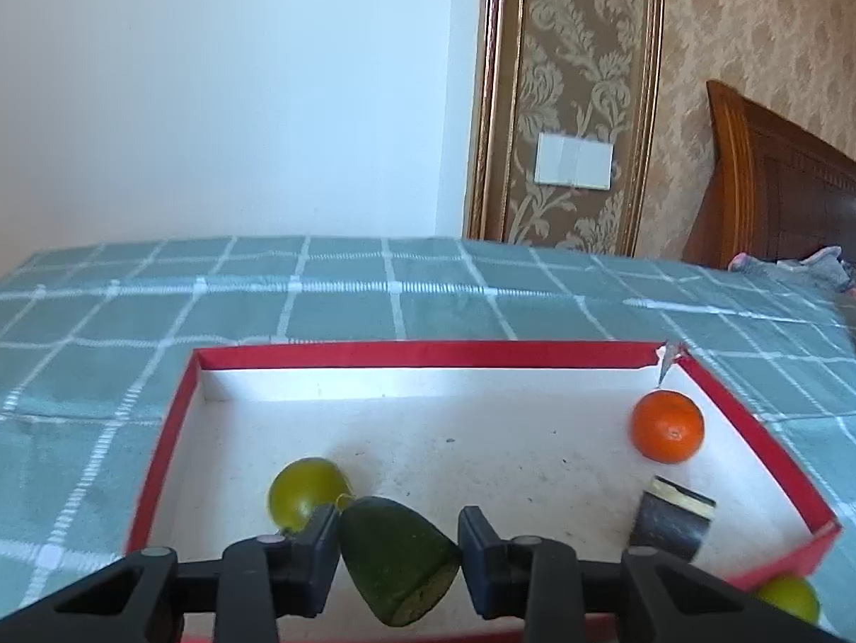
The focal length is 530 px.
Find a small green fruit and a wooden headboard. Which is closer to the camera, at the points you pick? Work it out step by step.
Small green fruit: pixel (302, 492), depth ≈ 19.8 cm
Wooden headboard: pixel (791, 180), depth ≈ 101.8 cm
Comparison: 19.8 < 101.8
Closer: small green fruit
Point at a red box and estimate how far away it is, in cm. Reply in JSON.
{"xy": [417, 355], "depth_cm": 30.8}
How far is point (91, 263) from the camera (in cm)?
51.3
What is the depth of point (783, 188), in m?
1.008
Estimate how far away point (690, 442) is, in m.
0.259
